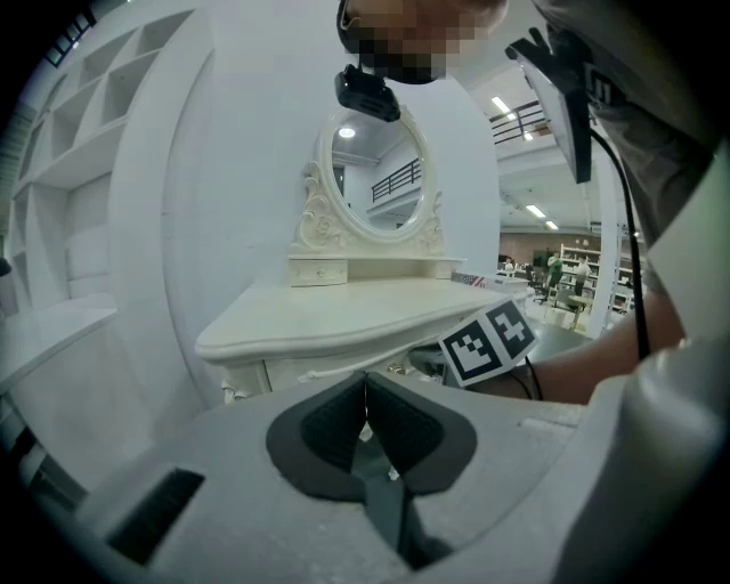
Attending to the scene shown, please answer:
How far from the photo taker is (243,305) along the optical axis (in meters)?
0.318

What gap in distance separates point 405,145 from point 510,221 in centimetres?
528.4

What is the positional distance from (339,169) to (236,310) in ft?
2.015

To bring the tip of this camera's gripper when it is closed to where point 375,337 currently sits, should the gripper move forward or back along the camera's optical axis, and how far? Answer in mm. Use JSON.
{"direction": "forward", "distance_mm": 124}

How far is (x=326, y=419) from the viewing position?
0.068 metres

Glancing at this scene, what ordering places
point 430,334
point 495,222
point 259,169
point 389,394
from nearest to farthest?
point 389,394 → point 430,334 → point 259,169 → point 495,222

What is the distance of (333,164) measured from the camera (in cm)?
57.5

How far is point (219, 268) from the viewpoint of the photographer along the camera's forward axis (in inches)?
19.42

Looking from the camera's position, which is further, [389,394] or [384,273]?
[384,273]

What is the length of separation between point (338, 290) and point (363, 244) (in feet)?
0.871

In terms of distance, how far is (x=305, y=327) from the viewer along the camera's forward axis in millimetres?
230

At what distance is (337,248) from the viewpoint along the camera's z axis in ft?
1.997

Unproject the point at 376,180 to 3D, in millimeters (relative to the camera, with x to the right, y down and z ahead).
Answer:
(48, -468, 669)

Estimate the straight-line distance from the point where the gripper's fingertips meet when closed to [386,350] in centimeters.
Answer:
15.4

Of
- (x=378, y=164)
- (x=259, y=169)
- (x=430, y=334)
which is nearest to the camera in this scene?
(x=430, y=334)

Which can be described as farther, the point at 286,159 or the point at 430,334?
the point at 286,159

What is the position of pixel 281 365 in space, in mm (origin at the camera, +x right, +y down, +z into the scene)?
(-116, 106, 210)

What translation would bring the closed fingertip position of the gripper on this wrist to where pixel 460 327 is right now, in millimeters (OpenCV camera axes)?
(92, -12, 57)

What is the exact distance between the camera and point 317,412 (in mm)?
64

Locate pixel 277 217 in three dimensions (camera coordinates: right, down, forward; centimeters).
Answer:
(-31.1, -25.3, 54.1)

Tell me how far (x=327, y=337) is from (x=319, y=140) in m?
0.680

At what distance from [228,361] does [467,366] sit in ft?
0.909

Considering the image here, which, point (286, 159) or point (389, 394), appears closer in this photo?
point (389, 394)

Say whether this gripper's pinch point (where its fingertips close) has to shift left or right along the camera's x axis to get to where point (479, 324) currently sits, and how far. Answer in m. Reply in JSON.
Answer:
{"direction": "right", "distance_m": 0.105}

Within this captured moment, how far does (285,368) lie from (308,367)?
1.29 inches

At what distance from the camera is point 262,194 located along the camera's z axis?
0.503 meters

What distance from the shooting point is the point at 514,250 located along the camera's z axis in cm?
415.6
